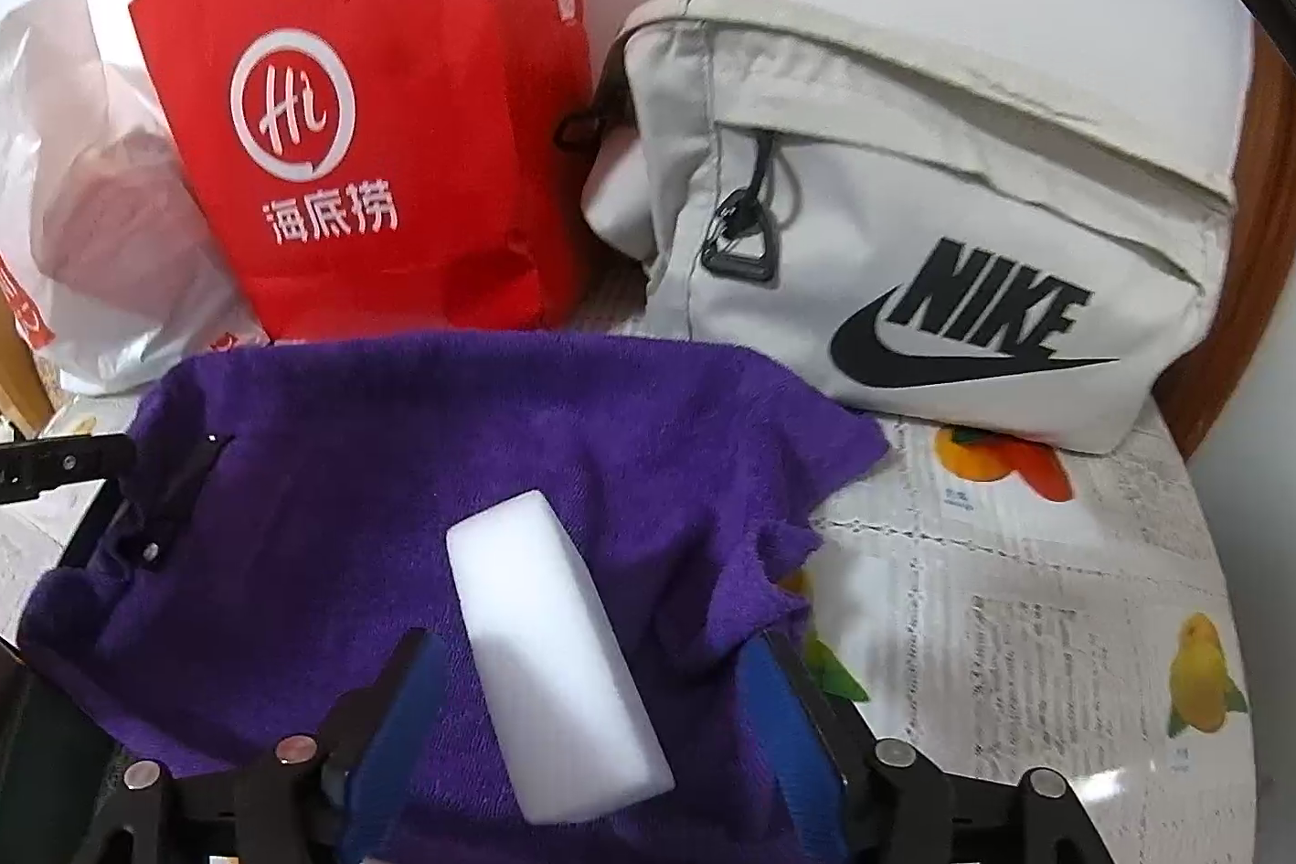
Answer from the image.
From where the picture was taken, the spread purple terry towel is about 22.8 cm away.
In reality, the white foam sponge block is 3.3 cm wide.
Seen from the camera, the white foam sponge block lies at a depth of 11.8 cm.
